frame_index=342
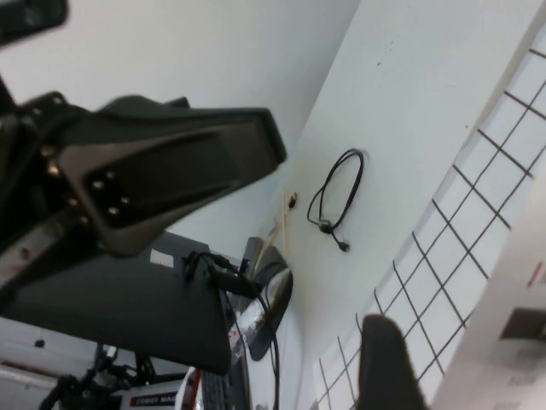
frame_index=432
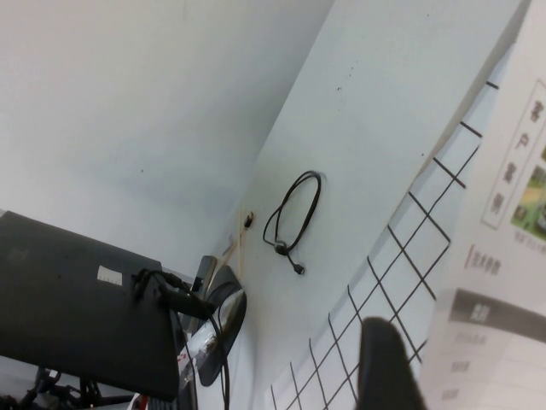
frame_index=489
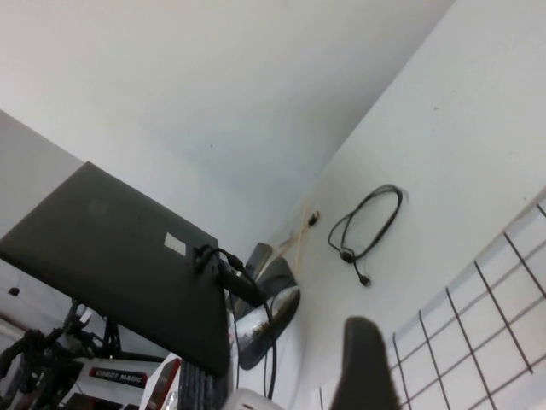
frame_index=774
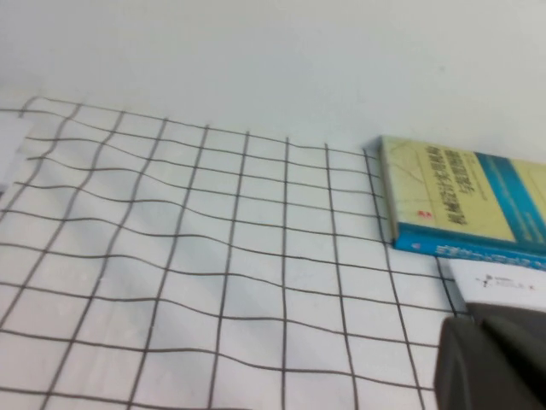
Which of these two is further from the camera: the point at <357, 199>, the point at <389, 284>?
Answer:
point at <357, 199>
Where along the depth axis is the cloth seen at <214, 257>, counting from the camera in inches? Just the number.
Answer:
17.1
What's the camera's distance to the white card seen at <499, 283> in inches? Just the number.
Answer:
17.9
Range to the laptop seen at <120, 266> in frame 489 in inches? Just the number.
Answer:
27.7
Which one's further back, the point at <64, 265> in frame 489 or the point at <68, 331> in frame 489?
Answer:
point at <68, 331> in frame 489
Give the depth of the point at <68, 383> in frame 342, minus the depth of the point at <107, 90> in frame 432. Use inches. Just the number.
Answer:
45.4
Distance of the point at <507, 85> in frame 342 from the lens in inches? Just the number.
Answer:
18.4
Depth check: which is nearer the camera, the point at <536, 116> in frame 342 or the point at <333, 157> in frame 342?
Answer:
point at <536, 116> in frame 342
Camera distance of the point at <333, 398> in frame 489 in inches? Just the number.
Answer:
23.5
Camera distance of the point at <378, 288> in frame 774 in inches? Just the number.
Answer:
17.4
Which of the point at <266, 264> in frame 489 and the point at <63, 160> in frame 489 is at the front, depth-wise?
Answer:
point at <266, 264> in frame 489
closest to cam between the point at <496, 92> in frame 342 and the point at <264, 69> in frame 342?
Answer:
point at <496, 92> in frame 342
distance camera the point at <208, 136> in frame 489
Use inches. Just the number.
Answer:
55.1
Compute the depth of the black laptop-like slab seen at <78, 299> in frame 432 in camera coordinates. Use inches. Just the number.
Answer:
28.6
